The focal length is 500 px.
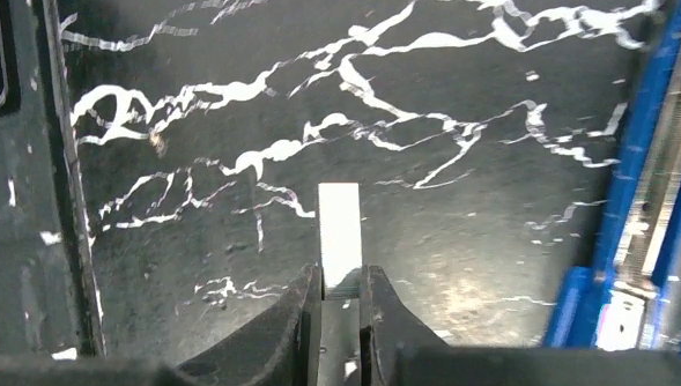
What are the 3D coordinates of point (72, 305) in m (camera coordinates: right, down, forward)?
(-0.114, 0.048, 0.217)

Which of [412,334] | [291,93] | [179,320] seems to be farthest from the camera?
[291,93]

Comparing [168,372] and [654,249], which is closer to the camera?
[168,372]

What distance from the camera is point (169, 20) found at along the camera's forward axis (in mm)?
243

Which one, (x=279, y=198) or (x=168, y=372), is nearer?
(x=168, y=372)

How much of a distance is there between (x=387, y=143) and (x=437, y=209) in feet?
0.119

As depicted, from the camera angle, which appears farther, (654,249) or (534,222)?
(534,222)

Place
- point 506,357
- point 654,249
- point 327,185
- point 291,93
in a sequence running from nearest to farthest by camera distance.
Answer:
point 506,357 → point 327,185 → point 654,249 → point 291,93

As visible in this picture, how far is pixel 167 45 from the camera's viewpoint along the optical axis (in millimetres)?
240

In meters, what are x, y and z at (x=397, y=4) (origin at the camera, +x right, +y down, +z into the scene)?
(0.027, -0.089, 0.238)

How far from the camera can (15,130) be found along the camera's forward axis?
237mm

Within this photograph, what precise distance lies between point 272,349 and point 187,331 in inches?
5.48

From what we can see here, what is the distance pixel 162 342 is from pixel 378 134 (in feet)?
0.416

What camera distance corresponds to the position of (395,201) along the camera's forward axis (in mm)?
216

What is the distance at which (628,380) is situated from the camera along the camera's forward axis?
3.1 cm

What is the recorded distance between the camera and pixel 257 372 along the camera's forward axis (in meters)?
0.070

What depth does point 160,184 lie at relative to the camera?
8.81 inches

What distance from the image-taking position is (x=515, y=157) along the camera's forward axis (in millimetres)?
217

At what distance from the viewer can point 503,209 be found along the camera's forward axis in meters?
0.212

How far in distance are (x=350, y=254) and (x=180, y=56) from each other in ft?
0.461

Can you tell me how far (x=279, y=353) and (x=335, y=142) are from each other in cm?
15.1

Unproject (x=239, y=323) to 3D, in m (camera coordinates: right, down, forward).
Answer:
(-0.041, 0.054, 0.207)

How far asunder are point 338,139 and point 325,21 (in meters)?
0.058
